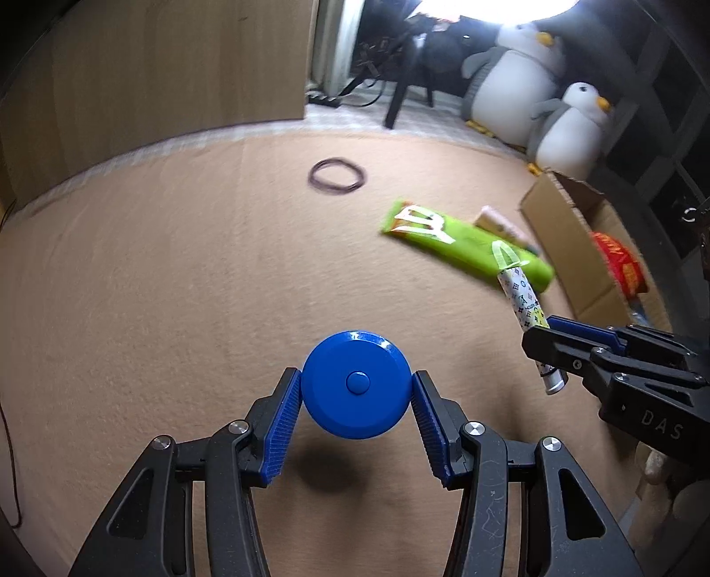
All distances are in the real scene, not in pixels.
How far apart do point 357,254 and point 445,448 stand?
0.510 feet

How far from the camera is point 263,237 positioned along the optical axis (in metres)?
0.19

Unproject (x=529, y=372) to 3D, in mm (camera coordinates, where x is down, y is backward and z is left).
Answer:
(54, -177, -134)

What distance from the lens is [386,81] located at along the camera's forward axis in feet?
1.27

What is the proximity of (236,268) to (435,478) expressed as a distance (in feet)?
0.62

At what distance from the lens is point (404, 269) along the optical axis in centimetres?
20.1

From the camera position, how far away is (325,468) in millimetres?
129

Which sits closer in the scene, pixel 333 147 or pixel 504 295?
pixel 504 295

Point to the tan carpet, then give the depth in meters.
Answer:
(177, 288), 0.163 meters

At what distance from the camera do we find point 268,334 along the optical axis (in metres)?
0.16

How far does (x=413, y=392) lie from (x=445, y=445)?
0.141 feet

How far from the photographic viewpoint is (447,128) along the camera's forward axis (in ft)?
1.21

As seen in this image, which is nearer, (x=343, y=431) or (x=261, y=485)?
(x=261, y=485)

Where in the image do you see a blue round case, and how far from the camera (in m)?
(355, 384), 0.110 m

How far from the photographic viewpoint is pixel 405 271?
200 millimetres

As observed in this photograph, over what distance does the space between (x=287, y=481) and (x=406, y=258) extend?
0.567ft

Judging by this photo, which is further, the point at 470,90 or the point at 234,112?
the point at 470,90

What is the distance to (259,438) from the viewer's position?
71 millimetres

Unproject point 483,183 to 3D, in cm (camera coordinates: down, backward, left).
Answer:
(-14.8, -29.0, -15.7)
